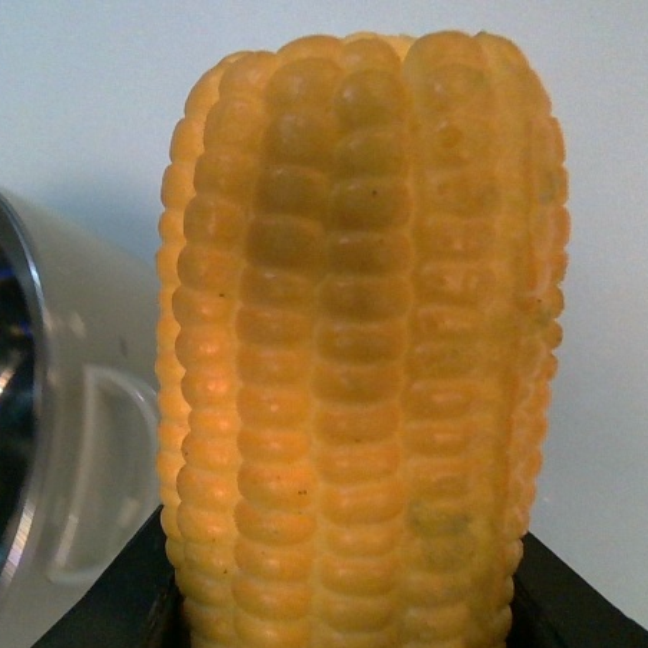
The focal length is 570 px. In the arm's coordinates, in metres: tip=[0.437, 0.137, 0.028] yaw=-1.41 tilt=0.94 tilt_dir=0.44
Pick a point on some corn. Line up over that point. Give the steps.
Corn: at (363, 372)
Spot straight below the gripper: (321, 478)
Gap right in the image ≈ 0.017 m
Gap up in the image ≈ 0.004 m
Image right, in the arm's axes = (cos(yaw), sin(yaw)) = (cos(-1.41), sin(-1.41)) = (0.160, -0.987)
Image up, in the arm's axes = (-sin(yaw), cos(yaw)) = (0.987, 0.160)
Move = gap right × image right + gap up × image up = 0.017 × (0.160, -0.987) + 0.004 × (0.987, 0.160) = (0.007, -0.016) m
Target = tip + move = (0.437, 0.137) + (0.007, -0.016) = (0.444, 0.121) m
Length of the move = √(0.007² + (-0.016)²) = 0.017 m
Already lined up (within 0.02 m)? 0.017 < 0.02, so yes
